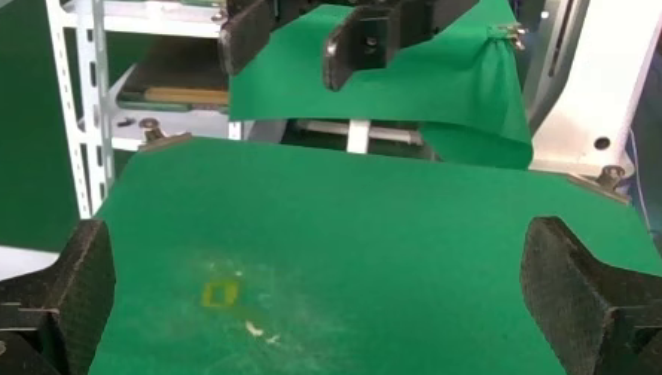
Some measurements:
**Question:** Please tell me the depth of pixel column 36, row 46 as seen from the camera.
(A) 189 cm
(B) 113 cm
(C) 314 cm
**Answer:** C

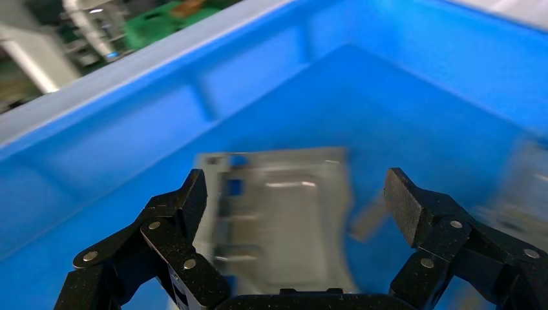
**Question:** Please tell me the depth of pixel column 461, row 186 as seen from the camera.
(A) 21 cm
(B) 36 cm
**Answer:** A

